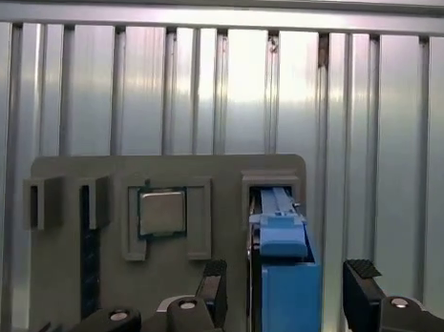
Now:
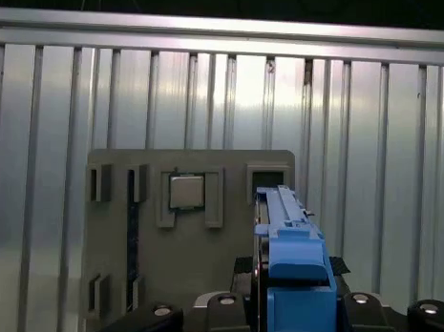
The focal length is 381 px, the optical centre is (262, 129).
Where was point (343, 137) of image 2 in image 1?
[370, 137]
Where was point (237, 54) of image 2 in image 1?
[229, 29]
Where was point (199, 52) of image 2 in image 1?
[178, 27]
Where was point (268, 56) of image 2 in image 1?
[270, 31]
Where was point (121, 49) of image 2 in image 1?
[75, 24]
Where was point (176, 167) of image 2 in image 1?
[147, 180]
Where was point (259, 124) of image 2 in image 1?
[260, 122]
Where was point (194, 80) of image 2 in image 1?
[173, 65]
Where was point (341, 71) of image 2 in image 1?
[366, 48]
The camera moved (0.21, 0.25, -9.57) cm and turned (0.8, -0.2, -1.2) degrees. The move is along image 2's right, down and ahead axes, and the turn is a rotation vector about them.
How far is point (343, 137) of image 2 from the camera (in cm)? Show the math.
Same point in image 1: (370, 137)
Lens distortion: small
With the camera's turn undone = (370, 137) rotated by (-0.8, 0.2, 1.2) degrees = (371, 145)
Disparity in x = 371 - 343 = 28 px
Pixels from centre = 371 - 262 = 109 px
Depth = (focal length · move right - pixels from centre · move ahead) / disparity = (381 · 0.21 - 109 · (-9.57)) / 28 = (80.01 - (-1043.13)) / 28 = 1123.14 / 28 = 40.1 cm
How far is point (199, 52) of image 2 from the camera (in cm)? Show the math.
Same point in image 1: (178, 27)
Lens distortion: small
With the camera's turn undone = (178, 27) rotated by (-0.8, 0.2, 1.2) degrees = (182, 31)
Disparity in y = 31 - 52 = -21 px
Pixels from centre = 31 - 129 = -98 px
Depth = (focal length · move down - pixels from centre · move ahead) / disparity = (381 · 0.25 - (-98) · (-9.57)) / (-21) = (95.25 - 937.86) / (-21) = -842.61 / (-21) = 40.1 cm
